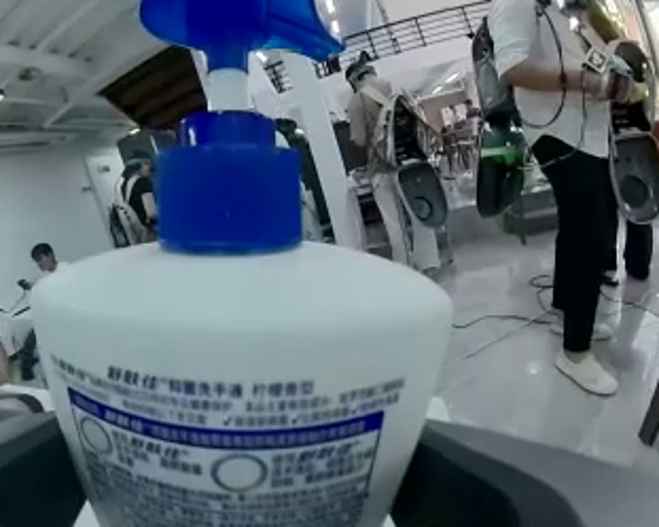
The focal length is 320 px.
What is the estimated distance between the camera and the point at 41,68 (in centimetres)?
170.1

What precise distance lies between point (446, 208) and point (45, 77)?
151.15 inches

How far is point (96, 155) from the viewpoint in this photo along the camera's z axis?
403.5cm

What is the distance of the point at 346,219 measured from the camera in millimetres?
2748

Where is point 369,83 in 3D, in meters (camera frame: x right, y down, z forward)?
(0.302, -1.161, 1.983)

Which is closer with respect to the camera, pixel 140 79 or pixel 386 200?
pixel 386 200

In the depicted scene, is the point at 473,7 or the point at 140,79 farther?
the point at 473,7

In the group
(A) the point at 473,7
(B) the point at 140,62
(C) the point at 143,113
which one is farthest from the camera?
(A) the point at 473,7

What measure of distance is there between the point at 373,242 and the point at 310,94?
1349 mm

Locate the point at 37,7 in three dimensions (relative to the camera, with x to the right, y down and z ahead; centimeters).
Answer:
(-198.3, -195.8, 132.9)

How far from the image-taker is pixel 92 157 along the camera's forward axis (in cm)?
392.9

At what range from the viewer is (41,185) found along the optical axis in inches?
120.82

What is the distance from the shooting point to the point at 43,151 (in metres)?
3.125

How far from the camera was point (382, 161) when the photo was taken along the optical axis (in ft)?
6.804

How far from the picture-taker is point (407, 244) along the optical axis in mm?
2307

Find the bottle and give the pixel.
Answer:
(242, 411)

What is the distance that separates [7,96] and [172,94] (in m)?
1.912

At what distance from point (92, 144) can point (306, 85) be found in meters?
3.880
